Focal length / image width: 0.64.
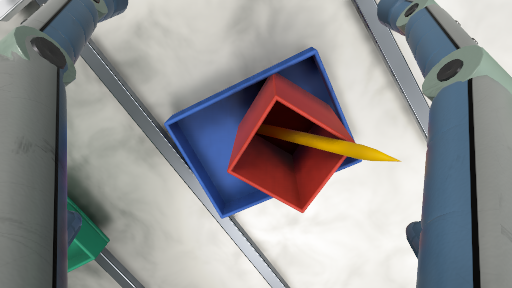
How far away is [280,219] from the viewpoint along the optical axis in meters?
0.39

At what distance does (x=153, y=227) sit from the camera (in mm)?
403

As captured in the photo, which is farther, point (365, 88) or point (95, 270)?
point (95, 270)

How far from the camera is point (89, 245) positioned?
36.1 centimetres

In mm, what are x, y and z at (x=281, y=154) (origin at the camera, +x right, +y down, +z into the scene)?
(26, 11, 339)

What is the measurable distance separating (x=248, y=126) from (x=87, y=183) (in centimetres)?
23.0

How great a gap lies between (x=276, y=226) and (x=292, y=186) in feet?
0.42

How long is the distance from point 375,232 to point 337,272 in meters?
0.07

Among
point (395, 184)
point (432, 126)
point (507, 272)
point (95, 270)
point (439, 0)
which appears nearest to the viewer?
point (507, 272)

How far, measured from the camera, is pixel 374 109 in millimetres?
342

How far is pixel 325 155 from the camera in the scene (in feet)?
0.88

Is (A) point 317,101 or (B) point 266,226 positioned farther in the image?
(B) point 266,226

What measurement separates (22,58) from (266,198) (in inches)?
11.84

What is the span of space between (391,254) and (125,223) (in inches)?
12.76

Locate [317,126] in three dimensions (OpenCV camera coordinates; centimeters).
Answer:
(6.0, -1.7, 32.7)

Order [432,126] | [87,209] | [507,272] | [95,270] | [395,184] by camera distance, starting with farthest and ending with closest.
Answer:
[95,270], [87,209], [395,184], [432,126], [507,272]

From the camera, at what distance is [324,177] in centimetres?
24.9

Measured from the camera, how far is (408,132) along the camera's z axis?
1.148 ft

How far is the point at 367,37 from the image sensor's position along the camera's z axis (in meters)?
0.32

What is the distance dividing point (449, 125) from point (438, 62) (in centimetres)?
2.3

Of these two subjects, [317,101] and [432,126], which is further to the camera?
[317,101]

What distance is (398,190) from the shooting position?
0.38m

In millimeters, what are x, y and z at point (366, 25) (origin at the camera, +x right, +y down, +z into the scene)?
(101, -108, 305)
